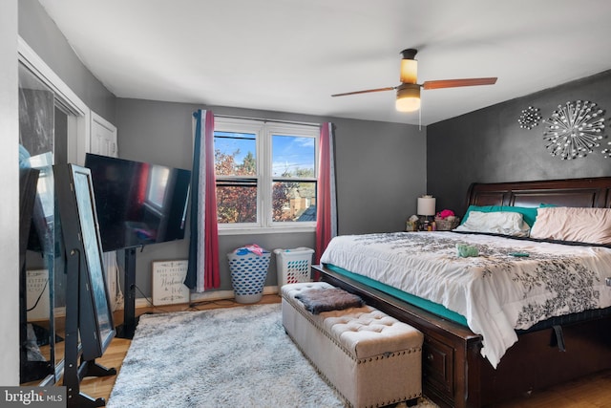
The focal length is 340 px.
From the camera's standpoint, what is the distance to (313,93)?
4.00 metres

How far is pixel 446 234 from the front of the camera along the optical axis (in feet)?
13.3

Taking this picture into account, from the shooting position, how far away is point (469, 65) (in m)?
3.17

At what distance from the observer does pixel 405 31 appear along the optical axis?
253 centimetres

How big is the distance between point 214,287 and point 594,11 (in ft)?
14.5

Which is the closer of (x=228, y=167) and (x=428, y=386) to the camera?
(x=428, y=386)

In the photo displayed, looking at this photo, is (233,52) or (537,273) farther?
(233,52)

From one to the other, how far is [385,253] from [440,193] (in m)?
3.01

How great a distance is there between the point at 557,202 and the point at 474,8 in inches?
98.2

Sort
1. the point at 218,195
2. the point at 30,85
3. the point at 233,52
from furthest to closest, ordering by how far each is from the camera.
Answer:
1. the point at 218,195
2. the point at 233,52
3. the point at 30,85

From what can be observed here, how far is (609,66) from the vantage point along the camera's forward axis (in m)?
3.19

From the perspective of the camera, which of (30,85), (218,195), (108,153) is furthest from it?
(218,195)

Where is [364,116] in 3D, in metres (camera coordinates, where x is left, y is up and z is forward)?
(-0.88, 1.31, 5.05)

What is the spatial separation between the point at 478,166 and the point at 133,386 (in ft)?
15.4

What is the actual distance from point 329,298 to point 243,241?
2224mm

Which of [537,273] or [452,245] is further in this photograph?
[452,245]

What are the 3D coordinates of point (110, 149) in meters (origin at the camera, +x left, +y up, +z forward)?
(2.22, 0.62, 3.85)

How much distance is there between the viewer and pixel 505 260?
230cm

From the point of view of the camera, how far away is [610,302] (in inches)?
93.6

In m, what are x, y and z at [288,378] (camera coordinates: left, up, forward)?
(0.12, -1.25, 2.42)

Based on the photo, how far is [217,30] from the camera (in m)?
2.54

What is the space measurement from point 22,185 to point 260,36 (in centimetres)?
192

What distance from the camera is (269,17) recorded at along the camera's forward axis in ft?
7.80
